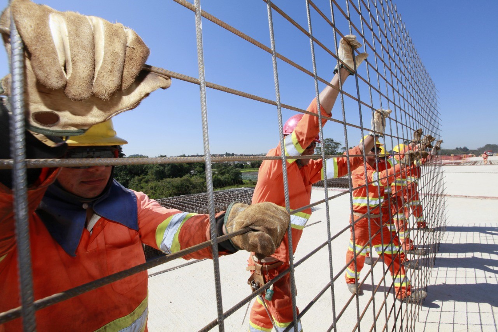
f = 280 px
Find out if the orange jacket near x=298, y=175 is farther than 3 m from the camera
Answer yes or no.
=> No.
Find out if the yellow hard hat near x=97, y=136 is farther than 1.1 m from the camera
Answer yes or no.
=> No.
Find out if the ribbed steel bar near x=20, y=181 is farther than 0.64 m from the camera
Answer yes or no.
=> No.
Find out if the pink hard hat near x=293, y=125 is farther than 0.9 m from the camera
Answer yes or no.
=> Yes.
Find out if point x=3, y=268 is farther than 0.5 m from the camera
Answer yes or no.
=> Yes.
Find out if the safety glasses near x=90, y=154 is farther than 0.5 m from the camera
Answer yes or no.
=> Yes.
